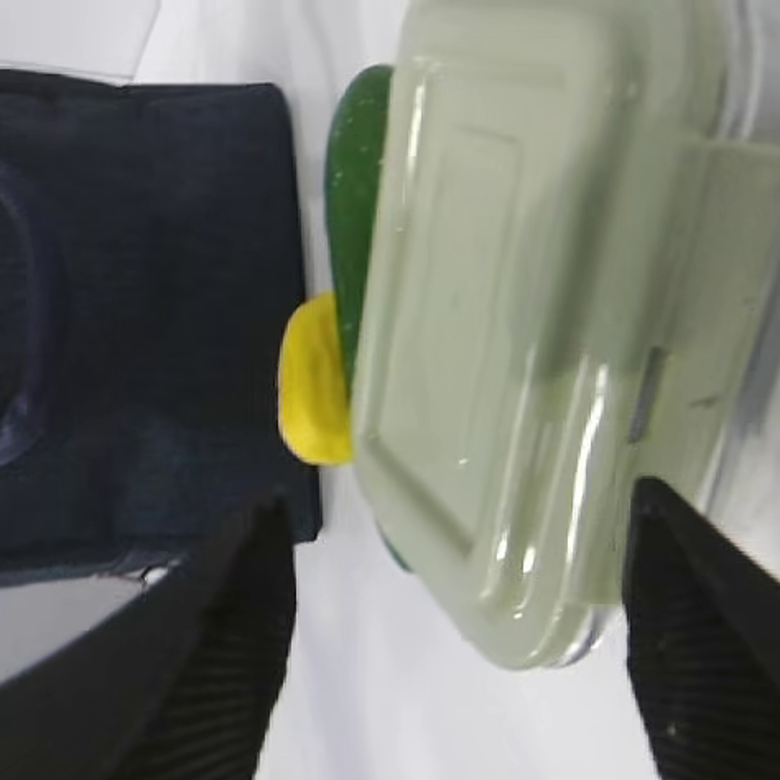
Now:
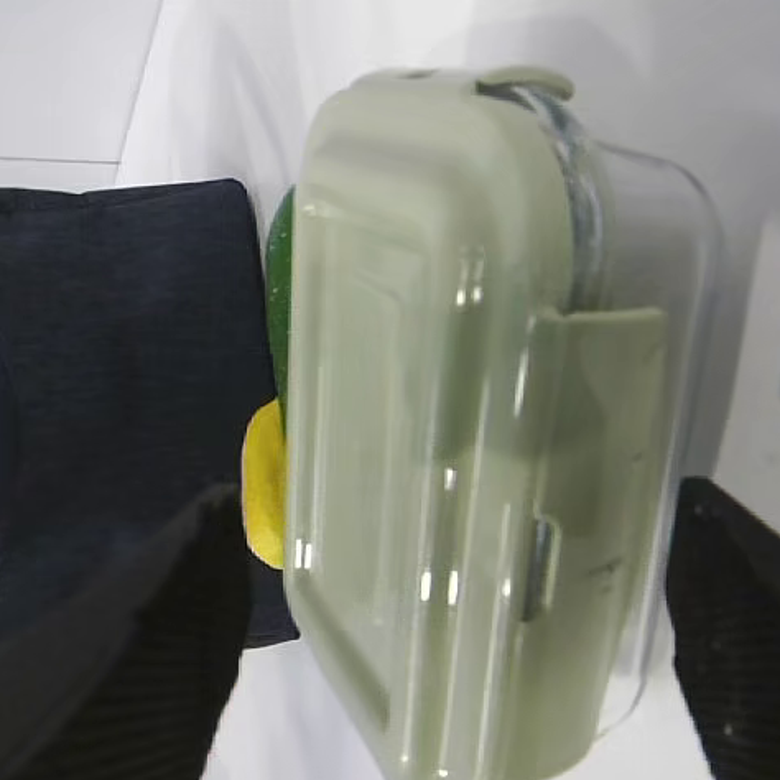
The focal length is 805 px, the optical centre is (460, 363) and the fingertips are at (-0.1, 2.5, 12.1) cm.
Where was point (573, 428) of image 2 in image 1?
[701, 259]
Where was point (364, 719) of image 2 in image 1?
[439, 559]
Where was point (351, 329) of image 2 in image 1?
[455, 182]
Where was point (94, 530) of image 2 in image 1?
[129, 417]
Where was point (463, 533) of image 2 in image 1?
[577, 357]
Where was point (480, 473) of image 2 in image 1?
[603, 299]
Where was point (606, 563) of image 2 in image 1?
[706, 398]
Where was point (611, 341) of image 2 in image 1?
[747, 172]
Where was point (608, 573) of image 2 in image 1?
[704, 408]
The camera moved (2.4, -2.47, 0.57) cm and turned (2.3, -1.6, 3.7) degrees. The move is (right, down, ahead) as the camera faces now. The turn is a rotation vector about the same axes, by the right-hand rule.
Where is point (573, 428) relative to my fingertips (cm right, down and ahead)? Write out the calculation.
In image 1: (701, 259)
Lens distortion: small
With the camera's turn undone = (701, 259) rotated by (-2.3, 1.6, -3.7) degrees = (718, 275)
Shift in y = 275 − 428 = -153 px
Pixels from centre = 275 − 363 = -88 px
Depth = (focal length × move down − pixels from centre × move ahead) ÷ shift = (805 × (-2.47) − (-88) × 0.57) ÷ (-153) = (-1988.35 − (-50.16)) ÷ (-153) = -1938.19 ÷ (-153) = 12.7 cm
Right of the camera = (x − centre x) × depth ÷ focal length = (573 − 460) × 12.7 ÷ 805 = 1.8 cm
Down from the camera = (y − centre y) × depth ÷ focal length = (428 − 363) × 12.7 ÷ 805 = 1.0 cm
From the fingertips = (right, down, depth) − fingertips = (1.8, 1.0, 12.7) − (-0.1, 2.5, 12.1) = (1.9, -1.5, 0.6) cm
Would the fingertips close on that exact spot? maybe
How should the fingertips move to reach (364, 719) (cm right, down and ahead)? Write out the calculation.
In image 1: (439, 559)
Lens distortion: small
With the camera's turn undone = (439, 559) rotated by (-2.3, 1.6, -3.7) degrees = (475, 594)
Shift in y = 594 − 719 = -125 px
Pixels from centre = 594 − 363 = 231 px
Depth = (focal length × move down − pixels from centre × move ahead) ÷ shift = (805 × (-2.47) − 231 × 0.57) ÷ (-125) = (-1988.35 − 131.67) ÷ (-125) = -2120.02 ÷ (-125) = 17.0 cm
Right of the camera = (x − centre x) × depth ÷ focal length = (364 − 460) × 17.0 ÷ 805 = -2.0 cm
Down from the camera = (y − centre y) × depth ÷ focal length = (719 − 363) × 17.0 ÷ 805 = 7.5 cm
From the fingertips = (right, down, depth) − fingertips = (-2.0, 7.5, 17.0) − (-0.1, 2.5, 12.1) = (-1.9, 5.0, 4.9) cm
Would the fingertips close on that exact spot? no
